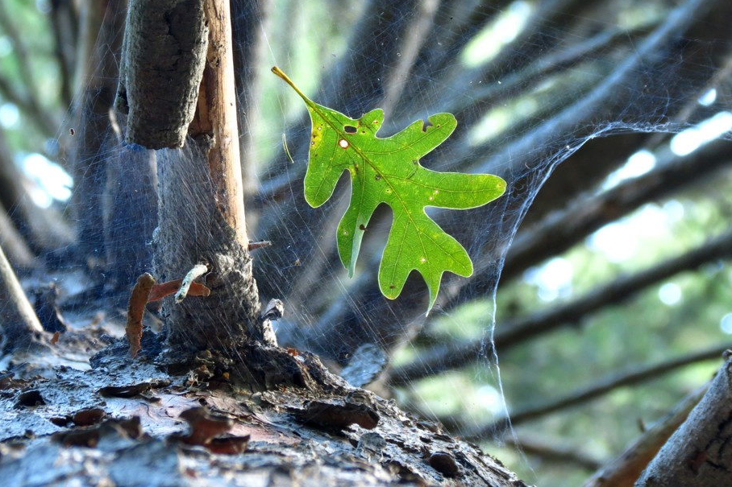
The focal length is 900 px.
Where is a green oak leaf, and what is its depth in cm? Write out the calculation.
Pixel: (392, 188)
Edge pixels: (275, 67), (467, 274)
Apparent span = √((467 − 275)² + (274 − 67)²) = 282 px
Real span ≈ 13.5 cm
Distance from the camera = focal length × real span / apparent span = 900 × 13.5 / 282 = 43.1 cm
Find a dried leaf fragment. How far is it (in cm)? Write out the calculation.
Pixel: (138, 311)
Edge pixels: (131, 355), (145, 272)
Apparent span = √((145 − 131)² + (355 − 272)²) = 84 px
Real span ≈ 3.4 cm
Distance from the camera = focal length × real span / apparent span = 900 × 3.4 / 84 = 36.4 cm
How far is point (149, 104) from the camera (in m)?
0.34
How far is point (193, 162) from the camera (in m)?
0.37
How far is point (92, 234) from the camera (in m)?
0.48
